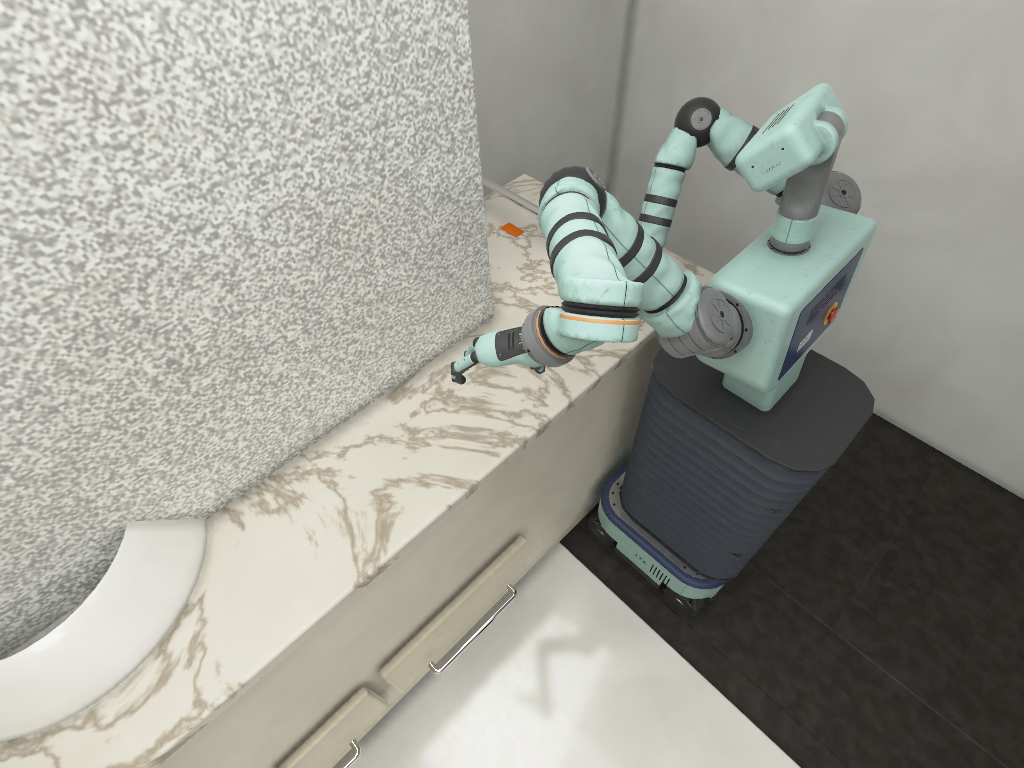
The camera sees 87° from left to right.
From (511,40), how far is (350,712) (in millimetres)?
1888

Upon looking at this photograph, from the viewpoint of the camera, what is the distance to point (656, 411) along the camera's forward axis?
126.2cm

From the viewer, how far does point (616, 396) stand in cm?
140.8

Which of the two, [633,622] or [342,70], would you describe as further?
[633,622]

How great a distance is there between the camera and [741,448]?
3.627ft

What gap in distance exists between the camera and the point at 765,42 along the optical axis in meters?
1.684

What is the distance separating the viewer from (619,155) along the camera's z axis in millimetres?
2351

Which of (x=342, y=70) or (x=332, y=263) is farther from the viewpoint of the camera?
(x=332, y=263)

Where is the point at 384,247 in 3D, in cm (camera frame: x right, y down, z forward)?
(-22.9, -24.5, 96.1)

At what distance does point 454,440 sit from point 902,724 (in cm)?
154.6

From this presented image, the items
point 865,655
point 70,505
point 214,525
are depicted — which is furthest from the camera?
point 865,655

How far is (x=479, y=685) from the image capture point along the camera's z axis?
1.587 meters

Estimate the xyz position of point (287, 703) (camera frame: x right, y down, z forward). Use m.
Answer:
(-0.434, 0.618, 1.035)

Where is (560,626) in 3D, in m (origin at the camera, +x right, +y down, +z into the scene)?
(0.152, 0.761, 1.680)

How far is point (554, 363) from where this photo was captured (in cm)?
55.1

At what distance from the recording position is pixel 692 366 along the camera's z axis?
1.192 metres

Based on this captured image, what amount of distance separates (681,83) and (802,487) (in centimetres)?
157.0

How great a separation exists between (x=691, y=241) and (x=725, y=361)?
152.9 cm

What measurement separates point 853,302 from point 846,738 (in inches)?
55.40

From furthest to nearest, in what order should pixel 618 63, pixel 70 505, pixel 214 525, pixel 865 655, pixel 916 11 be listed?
pixel 618 63
pixel 865 655
pixel 916 11
pixel 214 525
pixel 70 505

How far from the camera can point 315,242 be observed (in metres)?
0.854

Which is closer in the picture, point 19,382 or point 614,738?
point 19,382

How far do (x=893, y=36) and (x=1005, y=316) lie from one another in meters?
0.894
